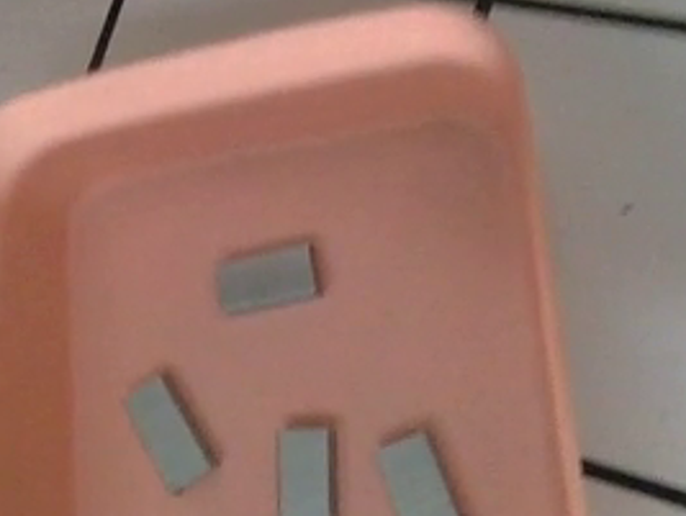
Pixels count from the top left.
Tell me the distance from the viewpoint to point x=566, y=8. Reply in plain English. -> Depth: 24.5 cm.
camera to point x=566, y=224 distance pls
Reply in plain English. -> About 23.5 cm.
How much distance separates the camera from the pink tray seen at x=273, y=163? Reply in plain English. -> Somewhere near 25.4 cm.
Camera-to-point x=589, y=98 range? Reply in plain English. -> Somewhere near 23.9 cm.
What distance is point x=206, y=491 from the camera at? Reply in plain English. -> The camera is 24.1 cm from point x=206, y=491.
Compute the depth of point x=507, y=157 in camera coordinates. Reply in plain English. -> I'd say 23.4 cm.
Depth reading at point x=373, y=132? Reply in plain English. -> Estimated at 24.8 cm.
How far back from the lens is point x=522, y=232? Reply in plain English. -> Around 22.8 cm.
